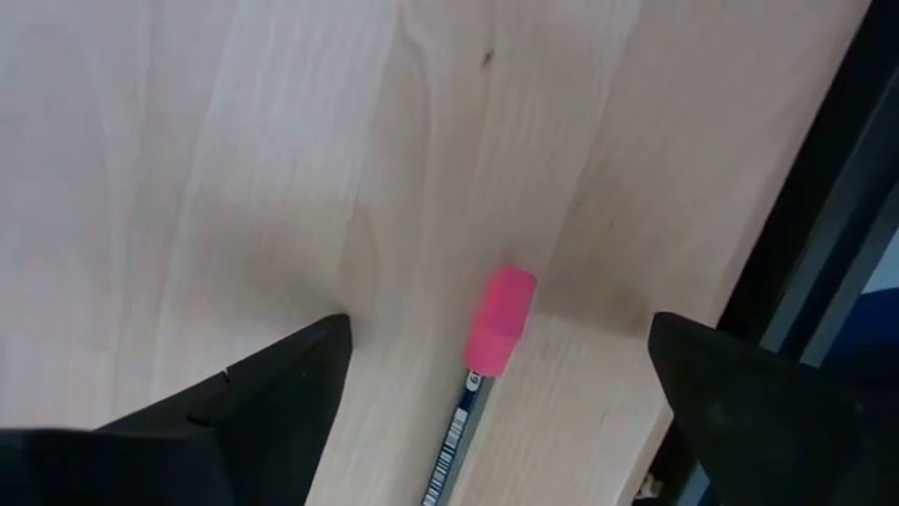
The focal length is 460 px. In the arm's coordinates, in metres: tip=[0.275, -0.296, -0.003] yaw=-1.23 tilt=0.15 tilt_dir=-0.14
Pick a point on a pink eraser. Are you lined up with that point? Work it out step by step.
Pink eraser: at (502, 319)
Spot straight below the gripper: (496, 337)
Offset right in the image ≈ 0.001 m
Offset up in the image ≈ 0.005 m
Image right, in the arm's axes = (cos(yaw), sin(yaw)) = (cos(-1.23), sin(-1.23)) = (0.334, -0.942)
Image up, in the arm's axes = (-sin(yaw), cos(yaw)) = (0.942, 0.334)
Move = offset right × image right + offset up × image up = 0.001 × (0.334, -0.942) + 0.005 × (0.942, 0.334) = (0.005, 0.001) m
Goal = tip + move = (0.275, -0.296) + (0.005, 0.001) = (0.280, -0.295) m
Distance to move = √(0.005² + 0.001²) = 0.005 m
Lined up (within 0.02 m)? 0.005 < 0.02, so yes
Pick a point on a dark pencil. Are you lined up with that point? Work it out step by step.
Dark pencil: at (461, 420)
Spot straight below the gripper: (496, 337)
Offset right in the image ≈ -0.008 m
Offset up in the image ≈ -0.024 m
Image right, in the arm's axes = (cos(yaw), sin(yaw)) = (cos(-1.23), sin(-1.23)) = (0.334, -0.942)
Image up, in the arm's axes = (-sin(yaw), cos(yaw)) = (0.942, 0.334)
Move = offset right × image right + offset up × image up = -0.008 × (0.334, -0.942) + (-0.024) × (0.942, 0.334) = (-0.025, 0.000) m
Goal = tip + move = (0.275, -0.296) + (-0.025, 0.000) = (0.250, -0.296) m
Distance to move = √((-0.025)² + 0.000²) = 0.025 m
Lined up (within 0.02 m)? 0.025 ≥ 0.02, so no
